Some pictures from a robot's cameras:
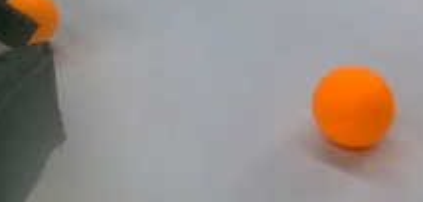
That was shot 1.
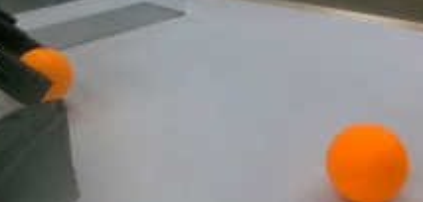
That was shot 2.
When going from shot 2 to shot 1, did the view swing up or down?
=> down
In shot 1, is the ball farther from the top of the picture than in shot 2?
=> no
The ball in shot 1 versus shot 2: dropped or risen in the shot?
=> risen
